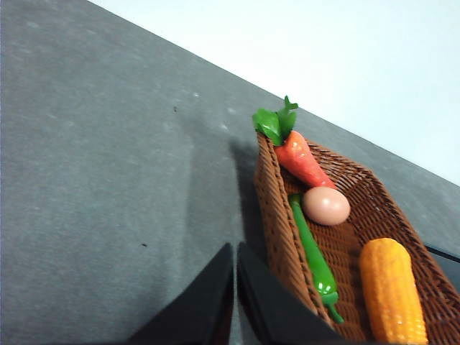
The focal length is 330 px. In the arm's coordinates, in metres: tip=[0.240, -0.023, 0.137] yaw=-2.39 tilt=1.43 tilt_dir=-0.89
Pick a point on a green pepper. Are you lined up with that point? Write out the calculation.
Green pepper: pixel (323, 277)
Where the gripper would land if lowered vertically: below the picture
Error right in the picture ≈ 0.114 m
Error up in the picture ≈ 0.094 m
Picture right, in the arm's axes = (cos(yaw), sin(yaw)) = (cos(-2.39), sin(-2.39)) = (-0.731, -0.683)
Picture up, in the arm's axes = (-sin(yaw), cos(yaw)) = (0.683, -0.731)
Move = error right * picture right + error up * picture up = 0.114 * (-0.731, -0.683) + 0.094 * (0.683, -0.731) = (-0.019, -0.147) m
Target = tip + move = (0.240, -0.023) + (-0.019, -0.147) = (0.221, -0.170) m
Distance to move = sqrt((-0.019)^2 + (-0.147)^2) = 0.148 m
Lined up (within 0.02 m)? 0.148 >= 0.02, so no
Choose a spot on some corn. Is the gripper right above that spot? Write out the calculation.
Corn: pixel (393, 305)
Where the gripper would land if lowered vertically: below the picture
Error right in the picture ≈ 0.180 m
Error up in the picture ≈ 0.088 m
Picture right, in the arm's axes = (cos(yaw), sin(yaw)) = (cos(-2.39), sin(-2.39)) = (-0.731, -0.683)
Picture up, in the arm's axes = (-sin(yaw), cos(yaw)) = (0.683, -0.731)
Move = error right * picture right + error up * picture up = 0.180 * (-0.731, -0.683) + 0.088 * (0.683, -0.731) = (-0.071, -0.187) m
Target = tip + move = (0.240, -0.023) + (-0.071, -0.187) = (0.169, -0.210) m
Distance to move = sqrt((-0.071)^2 + (-0.187)^2) = 0.200 m
Lined up (within 0.02 m)? 0.200 >= 0.02, so no
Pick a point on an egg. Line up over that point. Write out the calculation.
Egg: pixel (325, 205)
Where the gripper would land if lowered vertically: below the picture
Error right in the picture ≈ 0.147 m
Error up in the picture ≈ 0.210 m
Picture right, in the arm's axes = (cos(yaw), sin(yaw)) = (cos(-2.39), sin(-2.39)) = (-0.731, -0.683)
Picture up, in the arm's axes = (-sin(yaw), cos(yaw)) = (0.683, -0.731)
Move = error right * picture right + error up * picture up = 0.147 * (-0.731, -0.683) + 0.210 * (0.683, -0.731) = (0.036, -0.254) m
Target = tip + move = (0.240, -0.023) + (0.036, -0.254) = (0.276, -0.277) m
Distance to move = sqrt(0.036^2 + (-0.254)^2) = 0.257 m
Lined up to begin with (within 0.02 m)? 0.257 >= 0.02, so no
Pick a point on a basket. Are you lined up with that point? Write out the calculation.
Basket: pixel (376, 217)
Where the gripper would land if lowered vertically: below the picture
Error right in the picture ≈ 0.235 m
Error up in the picture ≈ 0.241 m
Picture right, in the arm's axes = (cos(yaw), sin(yaw)) = (cos(-2.39), sin(-2.39)) = (-0.731, -0.683)
Picture up, in the arm's axes = (-sin(yaw), cos(yaw)) = (0.683, -0.731)
Move = error right * picture right + error up * picture up = 0.235 * (-0.731, -0.683) + 0.241 * (0.683, -0.731) = (-0.007, -0.337) m
Target = tip + move = (0.240, -0.023) + (-0.007, -0.337) = (0.233, -0.360) m
Distance to move = sqrt((-0.007)^2 + (-0.337)^2) = 0.337 m
Lined up (within 0.02 m)? 0.337 >= 0.02, so no
